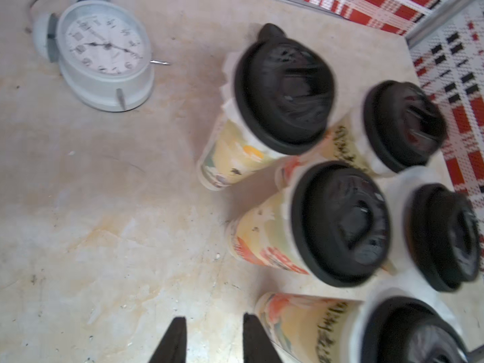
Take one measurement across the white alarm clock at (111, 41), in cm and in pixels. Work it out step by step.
Real span ≈ 11.5 cm
Opposite edges: (65, 80), (137, 20)
Span in pixels = √((137 − 65)² + (80 − 20)²) = 94 px
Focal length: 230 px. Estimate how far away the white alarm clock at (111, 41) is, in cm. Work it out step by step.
Depth = focal length × real span / span in pixels = 230 × 11.5 / 94 = 28.1 cm
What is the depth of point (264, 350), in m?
0.073
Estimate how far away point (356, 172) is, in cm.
16.6
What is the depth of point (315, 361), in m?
0.195
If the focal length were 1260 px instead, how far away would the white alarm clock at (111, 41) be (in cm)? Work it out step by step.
Depth = focal length × real span / span in pixels = 1260 × 11.5 / 94 = 154.1 cm
